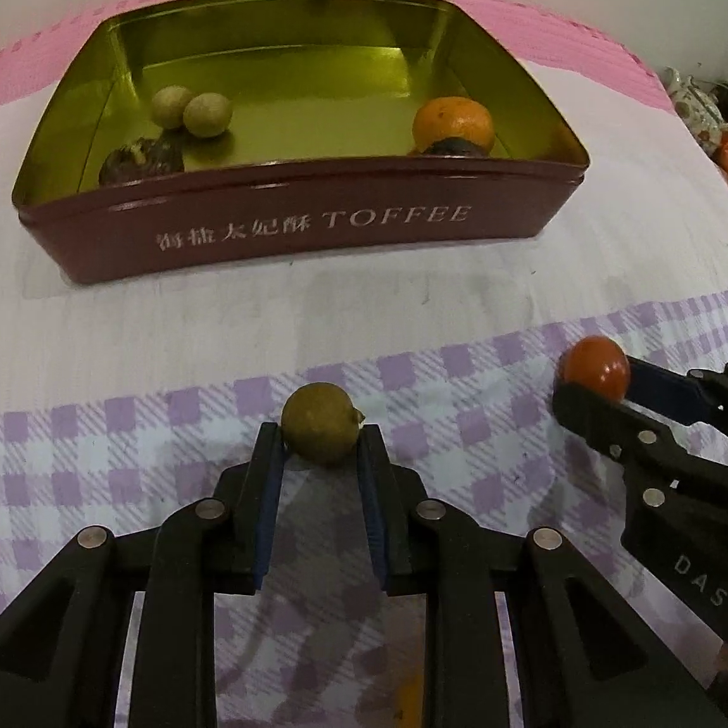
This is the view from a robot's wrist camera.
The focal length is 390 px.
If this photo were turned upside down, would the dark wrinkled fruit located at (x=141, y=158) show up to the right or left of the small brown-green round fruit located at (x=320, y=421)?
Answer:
right
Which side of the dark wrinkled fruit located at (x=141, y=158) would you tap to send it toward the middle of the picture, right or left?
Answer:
left
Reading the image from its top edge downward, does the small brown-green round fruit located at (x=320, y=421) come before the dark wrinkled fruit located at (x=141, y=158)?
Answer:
no
